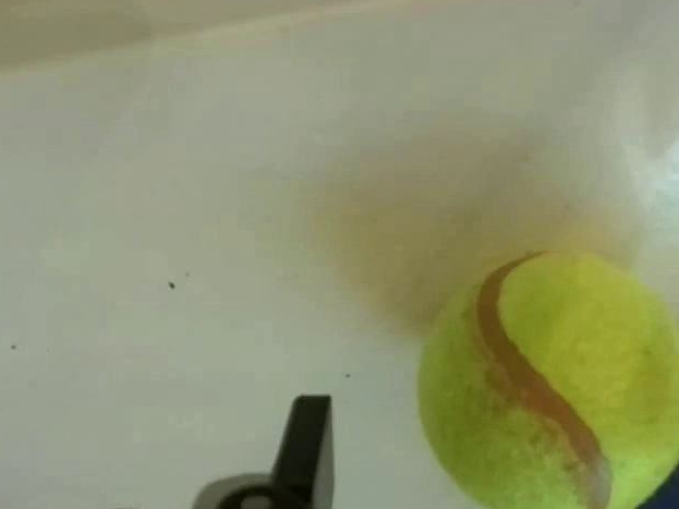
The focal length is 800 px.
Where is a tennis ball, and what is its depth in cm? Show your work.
Location: (556, 374)
Edges: (434, 453), (678, 332)
Apparent span = √((678 - 434)² + (453 - 332)²) = 272 px
Real span ≈ 5.8 cm
Depth = focal length × real span / apparent span = 800 × 5.8 / 272 = 17.1 cm
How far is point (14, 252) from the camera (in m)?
0.198
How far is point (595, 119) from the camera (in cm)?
16.9
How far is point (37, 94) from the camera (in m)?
0.167
